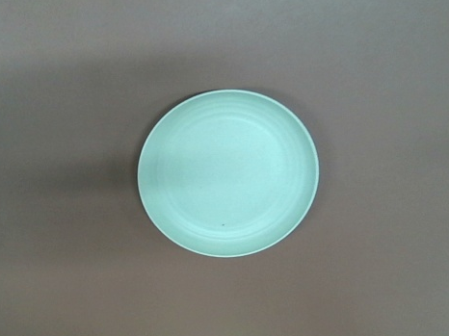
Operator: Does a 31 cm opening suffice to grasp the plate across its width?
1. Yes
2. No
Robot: 1. Yes
